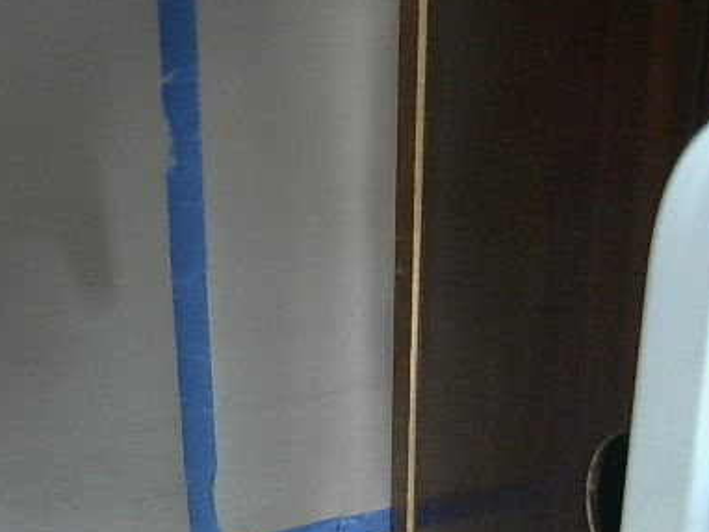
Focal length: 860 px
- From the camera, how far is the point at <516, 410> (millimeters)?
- 210 mm
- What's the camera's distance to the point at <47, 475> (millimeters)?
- 236 mm
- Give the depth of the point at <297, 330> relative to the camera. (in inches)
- 10.2 in
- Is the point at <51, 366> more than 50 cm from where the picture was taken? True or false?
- false
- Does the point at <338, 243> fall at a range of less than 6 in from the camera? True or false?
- false
